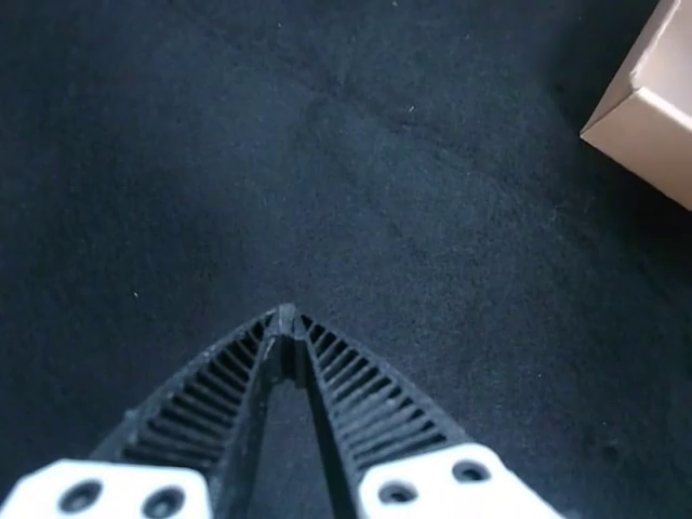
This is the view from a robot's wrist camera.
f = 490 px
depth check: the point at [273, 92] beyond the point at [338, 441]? Yes
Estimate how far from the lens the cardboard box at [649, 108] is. 0.189 metres
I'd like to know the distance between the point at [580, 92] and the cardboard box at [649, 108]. 0.044 metres
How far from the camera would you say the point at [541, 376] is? 0.191 metres
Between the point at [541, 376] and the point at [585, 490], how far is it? 0.043 metres
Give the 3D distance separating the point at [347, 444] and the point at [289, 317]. 0.046 metres
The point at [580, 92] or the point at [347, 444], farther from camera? The point at [580, 92]
